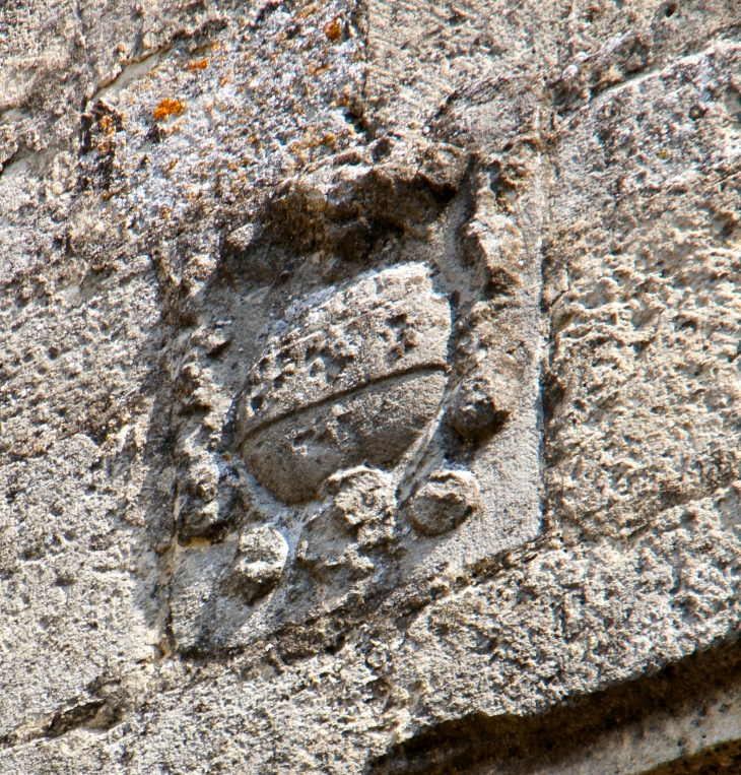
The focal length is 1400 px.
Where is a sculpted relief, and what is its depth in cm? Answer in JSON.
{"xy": [353, 398], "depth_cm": 115.6}
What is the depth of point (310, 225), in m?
1.288
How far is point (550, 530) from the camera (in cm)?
104.5
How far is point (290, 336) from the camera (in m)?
1.227
